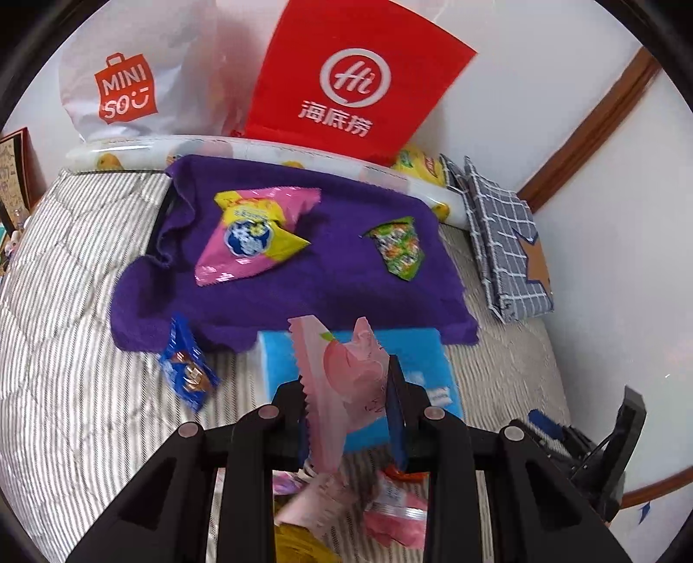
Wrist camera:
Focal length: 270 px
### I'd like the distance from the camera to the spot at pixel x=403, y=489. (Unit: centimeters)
approx. 16.8 centimeters

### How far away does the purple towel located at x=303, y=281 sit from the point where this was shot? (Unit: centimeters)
approx. 25.8 centimeters

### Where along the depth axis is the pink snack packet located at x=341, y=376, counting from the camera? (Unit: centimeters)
approx. 11.0 centimeters

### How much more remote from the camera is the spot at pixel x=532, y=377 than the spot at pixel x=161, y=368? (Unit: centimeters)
approx. 19.4 centimeters

